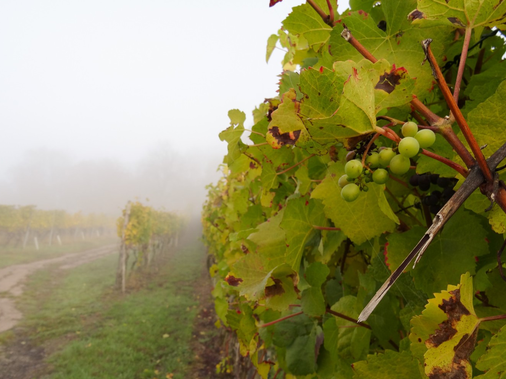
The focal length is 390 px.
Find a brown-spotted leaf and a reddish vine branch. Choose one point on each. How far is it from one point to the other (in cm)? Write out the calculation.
Brown-spotted leaf: at (447, 336), depth: about 31.8 cm
Reddish vine branch: at (456, 110), depth: about 29.3 cm
Difference across the image: about 17.9 cm
Depth difference = 31.8 - 29.3 = 2.5 cm
Total distance = sqrt(difference across the image^2 + depth difference^2) = sqrt(17.9^2 + 2.5^2) = 18.1 cm
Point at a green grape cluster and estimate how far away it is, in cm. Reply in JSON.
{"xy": [384, 161], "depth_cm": 31.0}
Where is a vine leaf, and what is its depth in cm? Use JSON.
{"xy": [337, 104], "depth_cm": 29.0}
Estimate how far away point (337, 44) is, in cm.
43.8
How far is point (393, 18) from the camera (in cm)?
43.9
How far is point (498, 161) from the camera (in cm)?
28.0
